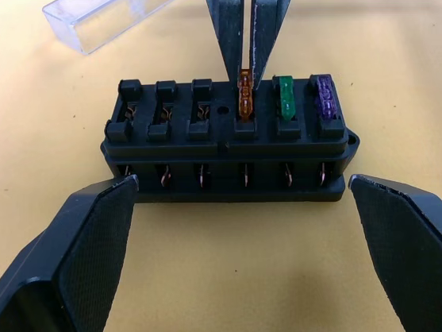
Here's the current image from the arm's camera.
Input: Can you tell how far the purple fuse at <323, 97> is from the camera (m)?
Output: 0.111 m
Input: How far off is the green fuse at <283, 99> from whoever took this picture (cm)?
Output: 11.1 cm
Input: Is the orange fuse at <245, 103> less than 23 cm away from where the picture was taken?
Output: Yep
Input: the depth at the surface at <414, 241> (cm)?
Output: 7.1 cm
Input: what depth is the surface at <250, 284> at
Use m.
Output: 0.109 m
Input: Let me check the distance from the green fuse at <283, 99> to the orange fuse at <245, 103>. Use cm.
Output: 1.4 cm
